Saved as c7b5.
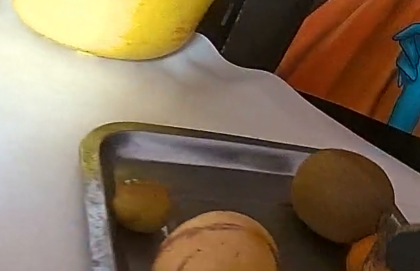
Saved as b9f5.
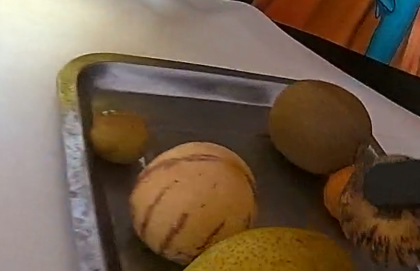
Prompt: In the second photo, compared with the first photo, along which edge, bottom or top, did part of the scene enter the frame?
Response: Bottom.

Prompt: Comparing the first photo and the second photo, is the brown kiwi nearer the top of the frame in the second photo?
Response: Yes.

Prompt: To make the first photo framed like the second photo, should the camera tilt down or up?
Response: Down.

